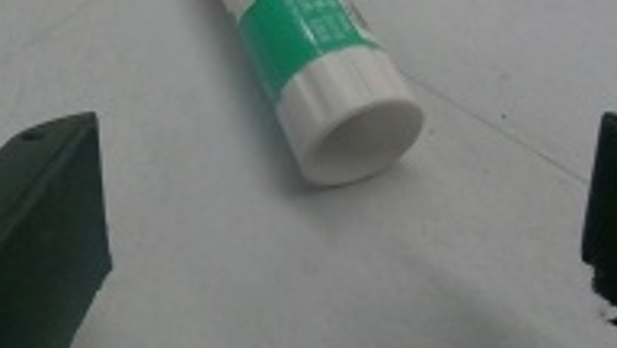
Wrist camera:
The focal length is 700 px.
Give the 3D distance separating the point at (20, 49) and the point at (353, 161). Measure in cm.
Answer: 8.6
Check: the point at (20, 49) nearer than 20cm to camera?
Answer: yep
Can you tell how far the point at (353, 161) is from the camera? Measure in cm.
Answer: 13.7
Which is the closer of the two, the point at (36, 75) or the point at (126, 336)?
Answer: point at (126, 336)
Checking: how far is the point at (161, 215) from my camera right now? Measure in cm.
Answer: 14.0
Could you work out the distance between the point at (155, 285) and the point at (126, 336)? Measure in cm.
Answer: 1.1
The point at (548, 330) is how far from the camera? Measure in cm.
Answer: 13.0
